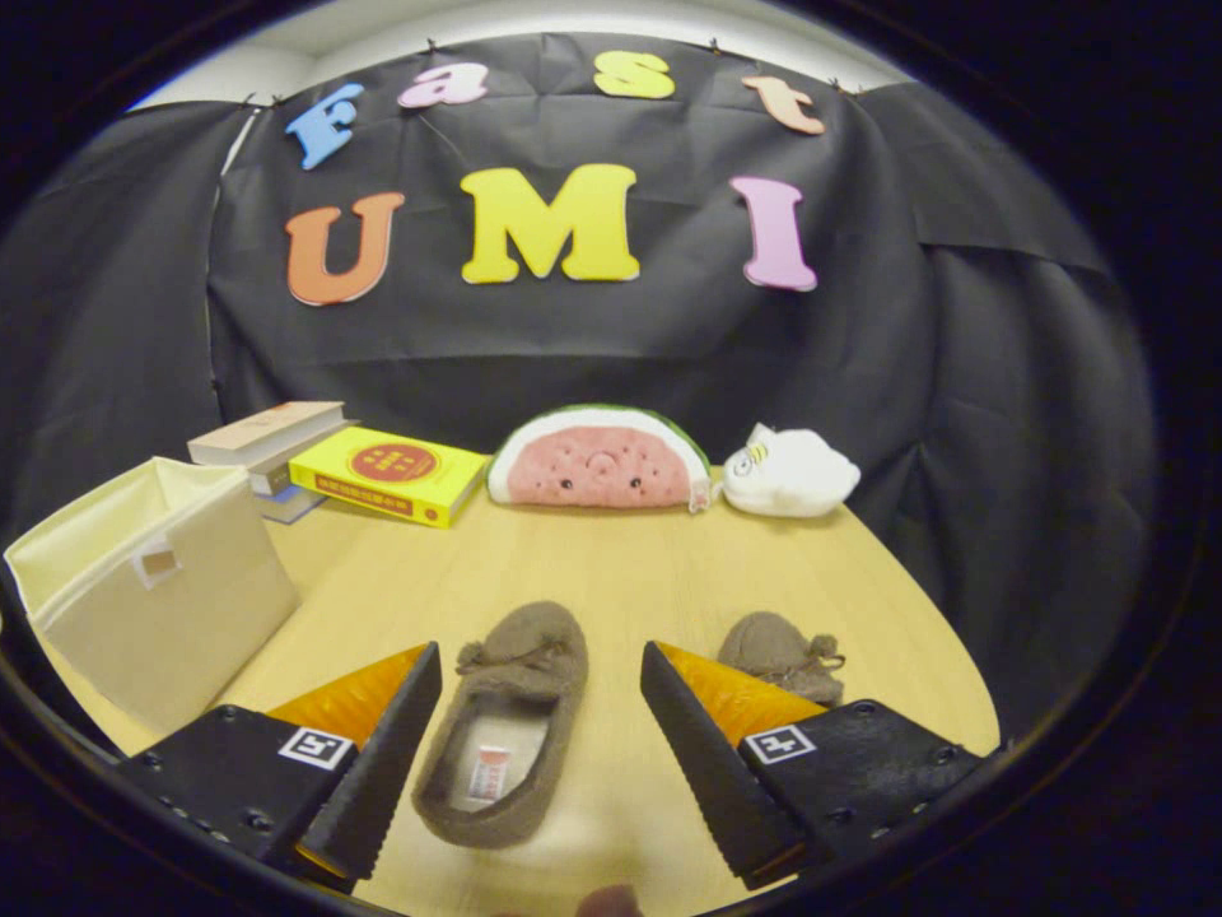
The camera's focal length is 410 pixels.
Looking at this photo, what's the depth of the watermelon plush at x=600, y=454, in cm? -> ~52.3 cm
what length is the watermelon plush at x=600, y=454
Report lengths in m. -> ~0.287 m
